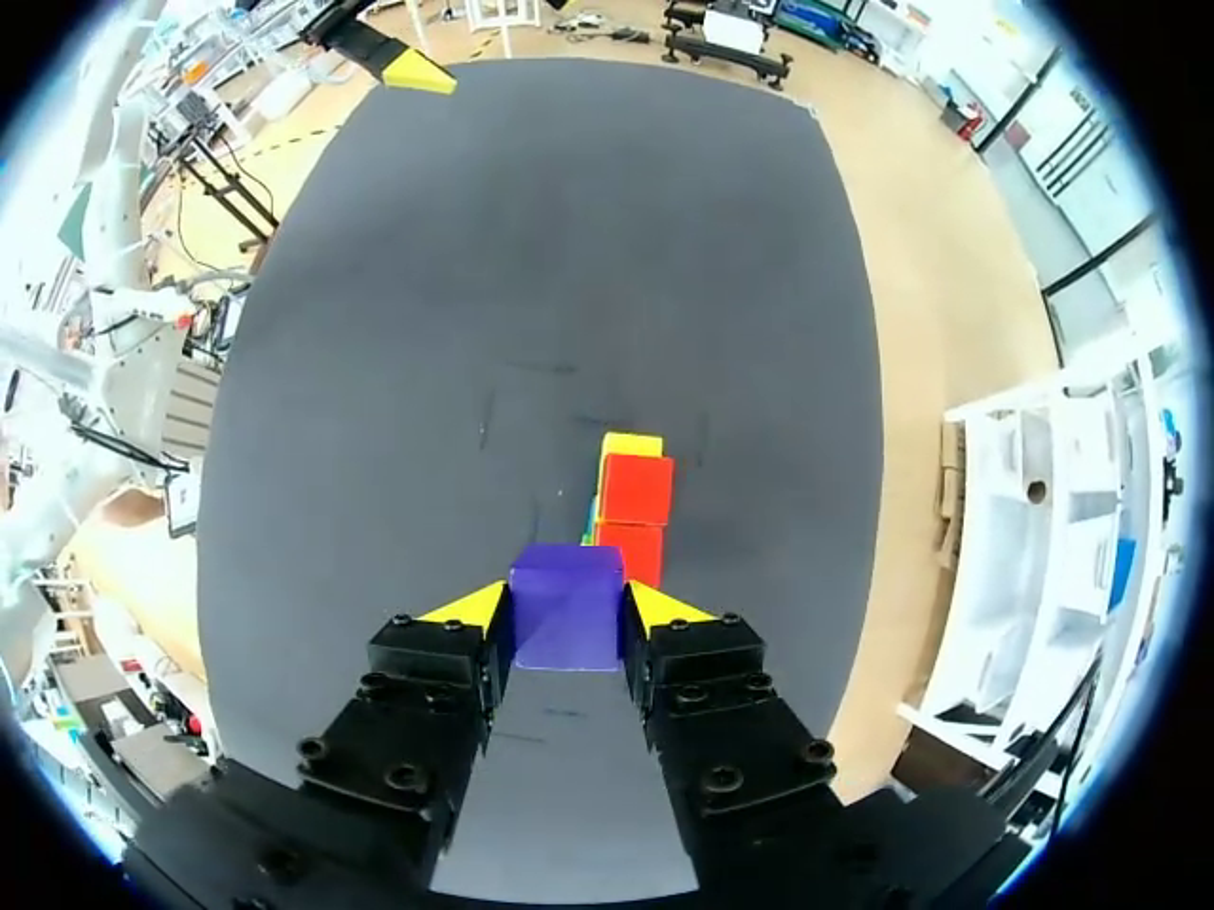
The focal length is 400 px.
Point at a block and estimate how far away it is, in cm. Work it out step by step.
Position in the image: (634, 493)
Endpoints: (602, 487), (670, 492)
Size in pixels = √((670 - 602)² + (492 - 487)²) = 68 px
Physical size ≈ 3.0 cm
Distance from the camera = focal length × physical size / size in pixels = 400 × 3.0 / 68 = 17.6 cm
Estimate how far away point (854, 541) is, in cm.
28.1
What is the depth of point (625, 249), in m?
0.320
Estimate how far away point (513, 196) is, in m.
0.331
